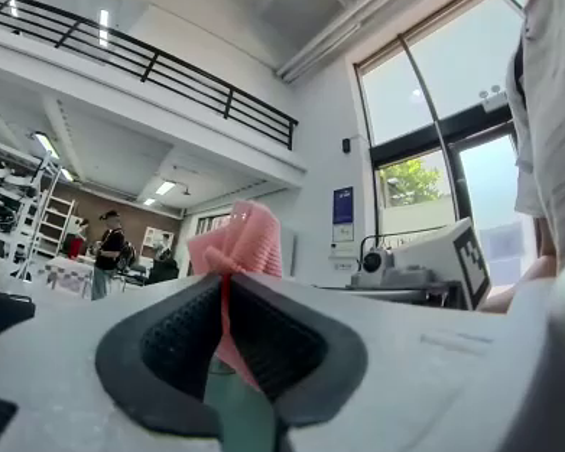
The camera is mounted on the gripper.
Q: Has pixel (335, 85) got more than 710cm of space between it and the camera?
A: No.
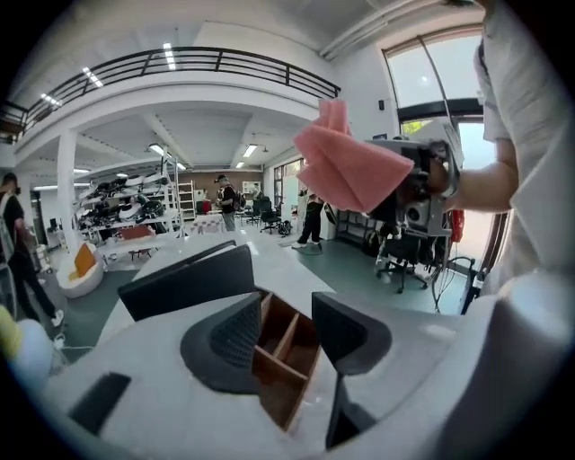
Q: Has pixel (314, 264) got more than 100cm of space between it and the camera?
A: Yes.
